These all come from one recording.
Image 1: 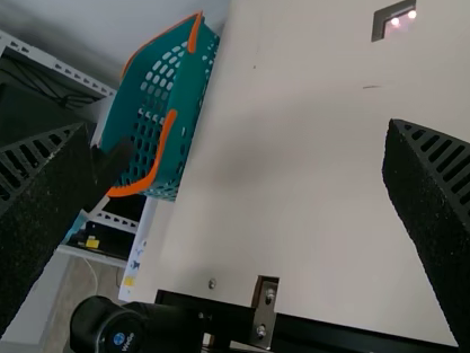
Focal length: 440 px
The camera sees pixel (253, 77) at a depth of 0.741 meters.
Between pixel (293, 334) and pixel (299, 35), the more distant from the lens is pixel (299, 35).
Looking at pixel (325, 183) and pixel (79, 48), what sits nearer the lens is pixel (325, 183).
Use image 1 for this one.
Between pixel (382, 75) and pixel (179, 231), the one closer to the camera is pixel (382, 75).
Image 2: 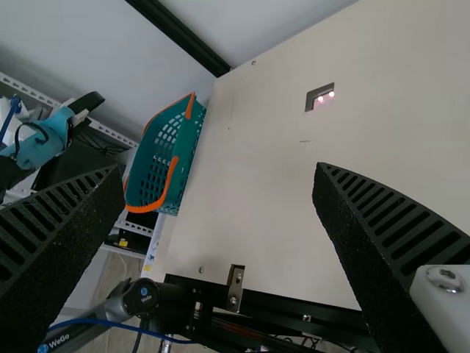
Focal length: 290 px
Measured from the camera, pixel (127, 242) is 1.508 meters away.
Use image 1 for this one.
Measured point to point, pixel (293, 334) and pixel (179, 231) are 0.294 meters apart.
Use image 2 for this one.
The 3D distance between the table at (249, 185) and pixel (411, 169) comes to 0.309 meters.
